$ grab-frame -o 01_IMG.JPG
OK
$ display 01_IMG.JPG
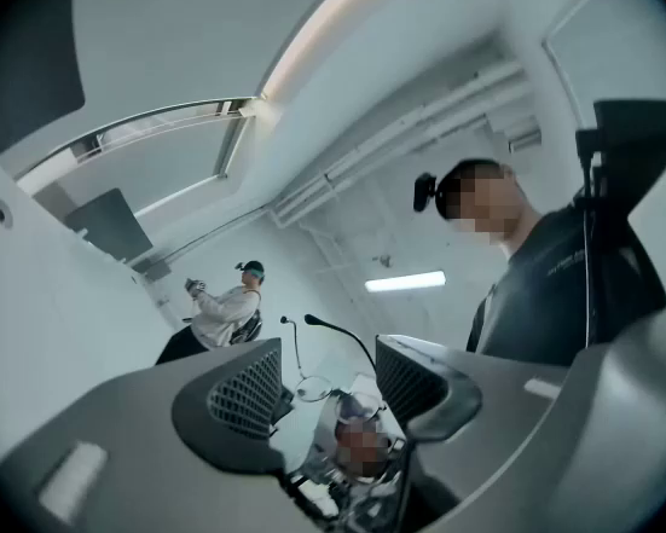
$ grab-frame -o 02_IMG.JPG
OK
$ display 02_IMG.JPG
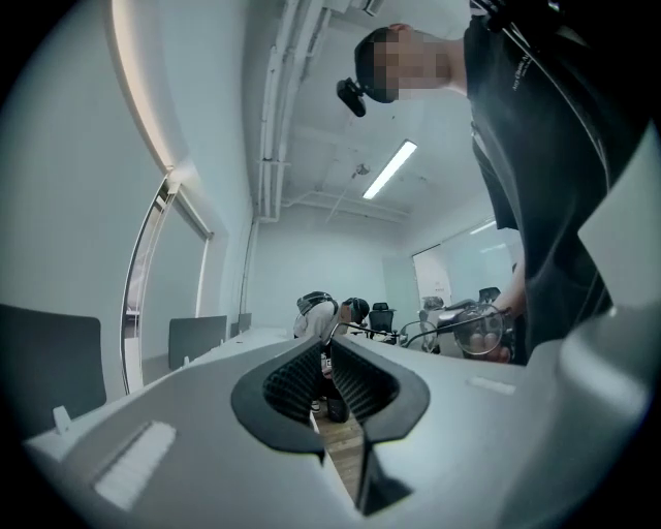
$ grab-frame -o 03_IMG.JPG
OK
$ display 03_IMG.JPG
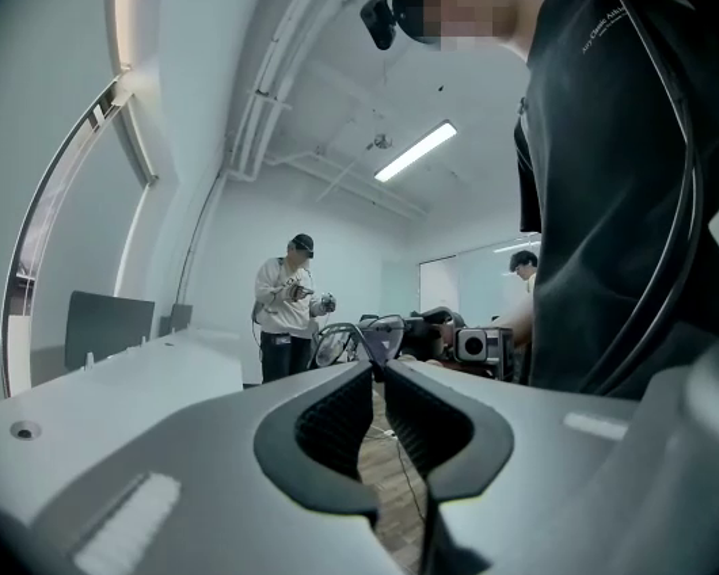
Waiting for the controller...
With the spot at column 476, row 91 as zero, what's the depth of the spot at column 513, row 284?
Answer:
1.1 meters
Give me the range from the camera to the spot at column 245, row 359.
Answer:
2.3 meters
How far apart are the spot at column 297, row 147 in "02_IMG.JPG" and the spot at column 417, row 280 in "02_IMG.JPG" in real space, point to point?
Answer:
3.5 meters
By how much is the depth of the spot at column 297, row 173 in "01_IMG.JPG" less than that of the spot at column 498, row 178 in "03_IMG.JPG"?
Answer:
0.6 meters
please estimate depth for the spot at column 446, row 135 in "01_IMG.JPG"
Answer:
1.1 meters
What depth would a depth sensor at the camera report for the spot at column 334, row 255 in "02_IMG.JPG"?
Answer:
3.0 meters
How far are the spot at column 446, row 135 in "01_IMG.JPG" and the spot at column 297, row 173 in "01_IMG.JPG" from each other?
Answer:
1.6 meters
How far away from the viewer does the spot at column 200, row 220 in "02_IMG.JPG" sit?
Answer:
1.0 meters
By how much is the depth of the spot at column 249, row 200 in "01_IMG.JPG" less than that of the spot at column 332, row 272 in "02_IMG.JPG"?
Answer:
1.1 meters
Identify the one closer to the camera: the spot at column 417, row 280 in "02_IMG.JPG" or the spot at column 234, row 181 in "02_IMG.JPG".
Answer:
the spot at column 234, row 181 in "02_IMG.JPG"
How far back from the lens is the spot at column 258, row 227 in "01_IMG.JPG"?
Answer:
2.6 meters
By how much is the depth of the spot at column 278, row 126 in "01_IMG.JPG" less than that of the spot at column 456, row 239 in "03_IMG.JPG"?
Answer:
2.3 meters
